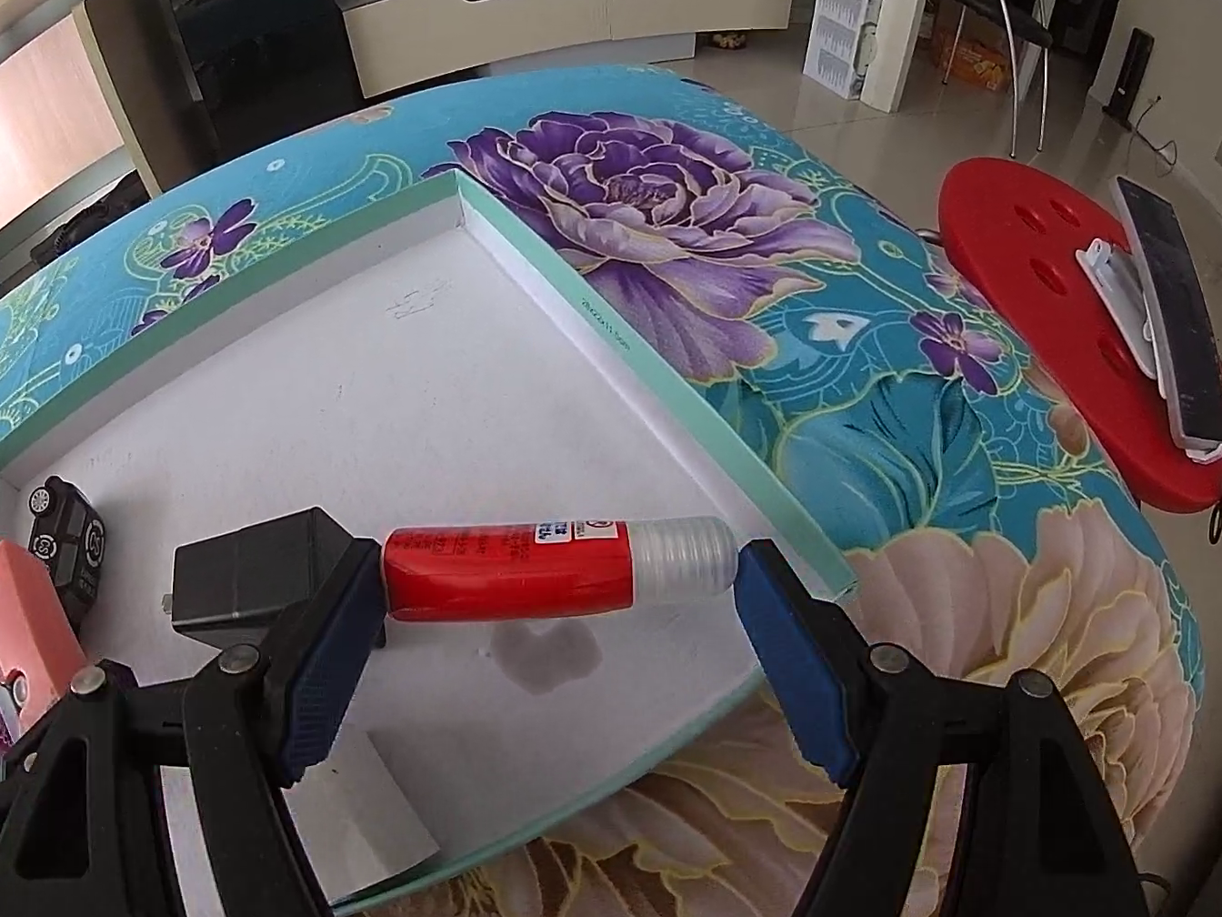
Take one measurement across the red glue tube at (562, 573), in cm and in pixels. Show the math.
True span ≈ 2.0 cm
Edge pixels: (560, 521), (565, 618)
Apparent span = √((565 − 560)² + (618 − 521)²) = 97 px
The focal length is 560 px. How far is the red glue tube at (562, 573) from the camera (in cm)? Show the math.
Depth = focal length × true span / apparent span = 560 × 2.0 / 97 = 11.5 cm
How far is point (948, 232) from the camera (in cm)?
25.9
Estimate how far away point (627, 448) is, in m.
0.182
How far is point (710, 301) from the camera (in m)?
0.217
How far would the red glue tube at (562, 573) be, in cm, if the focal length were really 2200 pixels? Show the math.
Depth = focal length × true span / apparent span = 2200 × 2.0 / 97 = 45.4 cm
